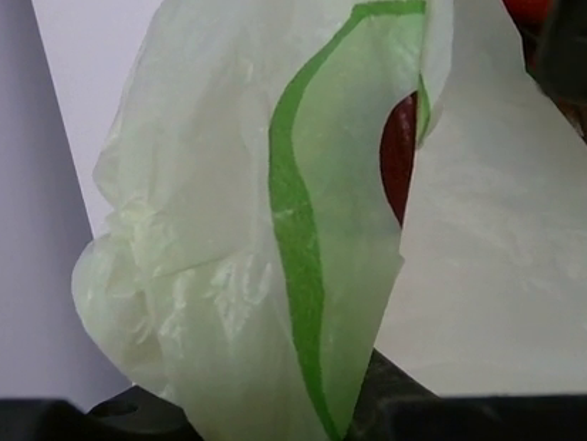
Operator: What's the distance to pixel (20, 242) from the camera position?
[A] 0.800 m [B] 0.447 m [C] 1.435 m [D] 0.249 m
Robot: [B] 0.447 m
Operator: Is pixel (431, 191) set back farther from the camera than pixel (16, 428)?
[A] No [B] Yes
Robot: [B] Yes
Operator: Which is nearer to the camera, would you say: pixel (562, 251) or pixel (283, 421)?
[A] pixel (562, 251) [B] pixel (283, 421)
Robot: [B] pixel (283, 421)
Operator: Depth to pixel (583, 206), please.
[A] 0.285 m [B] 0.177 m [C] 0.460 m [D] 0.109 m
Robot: [A] 0.285 m
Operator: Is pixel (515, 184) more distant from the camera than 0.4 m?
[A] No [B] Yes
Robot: [A] No
